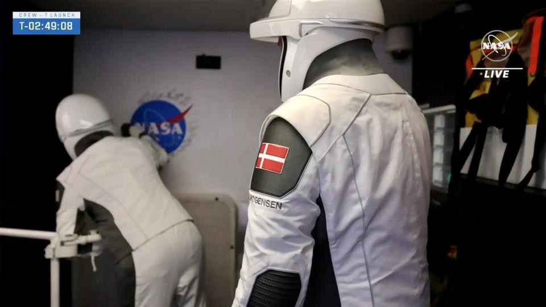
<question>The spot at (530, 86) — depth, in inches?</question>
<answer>78.0 in</answer>
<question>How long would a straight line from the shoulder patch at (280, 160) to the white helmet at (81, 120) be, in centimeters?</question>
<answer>142.9 cm</answer>
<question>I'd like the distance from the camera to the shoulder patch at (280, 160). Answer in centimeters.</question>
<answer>176.8 cm</answer>
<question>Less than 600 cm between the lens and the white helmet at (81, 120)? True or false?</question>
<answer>True</answer>
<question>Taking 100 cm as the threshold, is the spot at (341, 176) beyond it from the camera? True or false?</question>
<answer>True</answer>
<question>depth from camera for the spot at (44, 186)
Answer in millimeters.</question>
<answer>2902 mm</answer>
